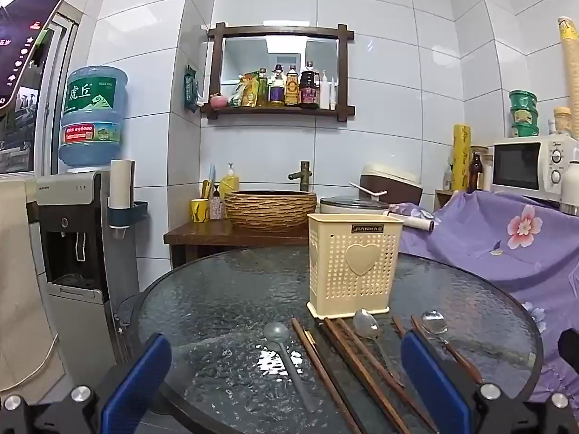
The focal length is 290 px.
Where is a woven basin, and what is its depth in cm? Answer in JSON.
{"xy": [259, 210], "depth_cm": 104.9}
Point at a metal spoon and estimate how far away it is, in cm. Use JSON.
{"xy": [275, 332], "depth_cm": 38.2}
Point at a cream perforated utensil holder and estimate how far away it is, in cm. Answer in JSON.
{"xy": [353, 248], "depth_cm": 41.4}
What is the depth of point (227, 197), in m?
1.122
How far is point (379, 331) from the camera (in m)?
0.395
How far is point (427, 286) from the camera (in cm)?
57.9
